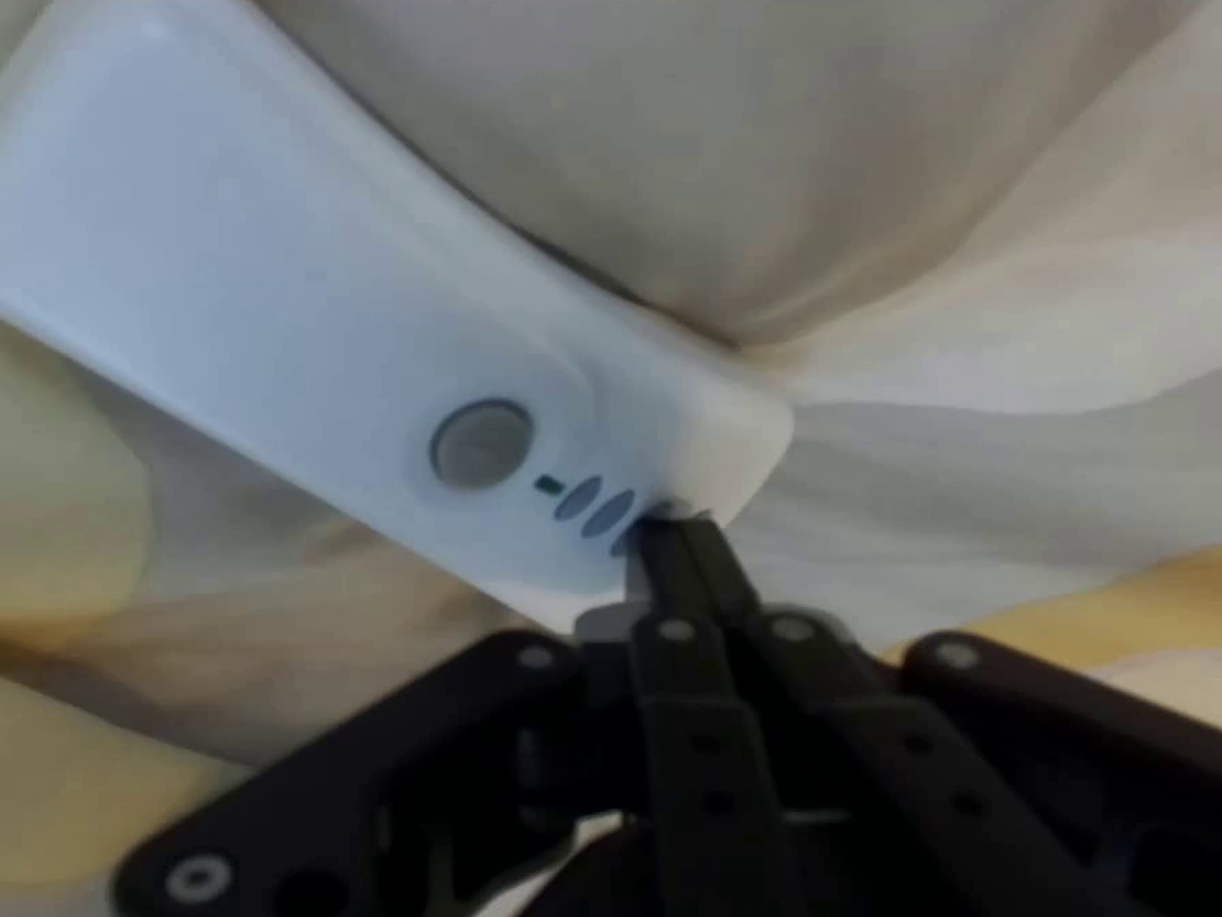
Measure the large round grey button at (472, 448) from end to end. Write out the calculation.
Physical size ≈ 1.5 cm
Edges: (432, 469), (531, 419)
Apparent size = √((531 - 432)² + (469 - 419)²) = 111 px
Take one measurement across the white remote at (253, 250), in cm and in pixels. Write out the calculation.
Physical size ≈ 9.7 cm
Edges: (3, 73), (636, 522)
Apparent size = √((636 - 3)² + (522 - 73)²) = 776 px
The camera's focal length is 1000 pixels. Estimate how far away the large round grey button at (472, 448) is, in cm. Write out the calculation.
Depth = focal length · physical size / apparent size = 1000 · 1.5 / 111 = 13.5 cm
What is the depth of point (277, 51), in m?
0.11
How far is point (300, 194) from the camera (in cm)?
10.9
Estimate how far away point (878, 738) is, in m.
0.10
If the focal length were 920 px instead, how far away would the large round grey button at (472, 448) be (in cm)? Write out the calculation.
Depth = focal length · physical size / apparent size = 920 · 1.5 / 111 = 12.4 cm
